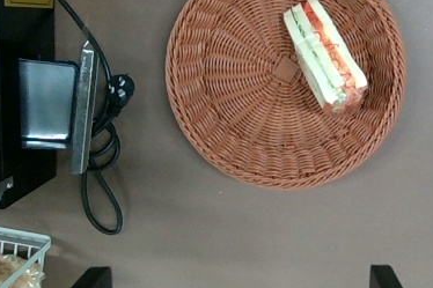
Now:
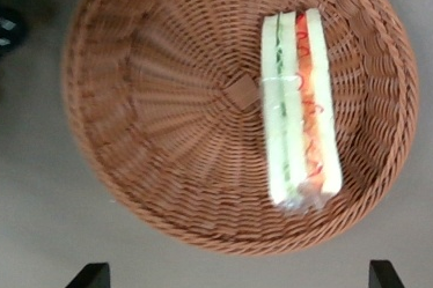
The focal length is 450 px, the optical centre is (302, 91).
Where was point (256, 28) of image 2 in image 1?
[280, 23]
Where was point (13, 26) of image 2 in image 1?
[125, 82]
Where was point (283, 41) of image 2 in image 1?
[299, 20]
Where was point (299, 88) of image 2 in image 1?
[319, 39]
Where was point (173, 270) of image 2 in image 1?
[280, 232]
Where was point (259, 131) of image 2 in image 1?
[305, 91]
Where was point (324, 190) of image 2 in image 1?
[357, 86]
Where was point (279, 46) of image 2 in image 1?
[298, 24]
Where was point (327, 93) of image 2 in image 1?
[337, 35]
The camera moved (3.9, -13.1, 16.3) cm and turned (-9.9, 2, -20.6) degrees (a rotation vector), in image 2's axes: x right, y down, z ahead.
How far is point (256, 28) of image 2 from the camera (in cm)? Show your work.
In image 1: (280, 23)
Lens distortion: small
With the camera's turn undone = (280, 23) rotated by (9.9, -2, 20.6) degrees = (304, -64)
Shift in y = -64 - 28 = -92 px
Pixels from centre = -64 - 91 = -155 px
Depth = (focal length * move down - pixels from centre * move ahead) / shift = (450 * (-13.1) - (-155) * 16.3) / (-92) = (-5895 - (-2526.5)) / (-92) = -3368.5 / (-92) = 36.6 cm
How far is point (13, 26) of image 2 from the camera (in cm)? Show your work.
In image 1: (125, 82)
Lens distortion: small
With the camera's turn undone = (125, 82) rotated by (9.9, -2, 20.6) degrees = (131, -64)
Shift in x = 131 - 13 = 118 px
Pixels from centre = 131 - 302 = -171 px
Depth = (focal length * move right - pixels from centre * move ahead) / shift = (450 * 3.9 - (-171) * 16.3) / 118 = (1755 - (-2787.3)) / 118 = 4542.3 / 118 = 38.5 cm
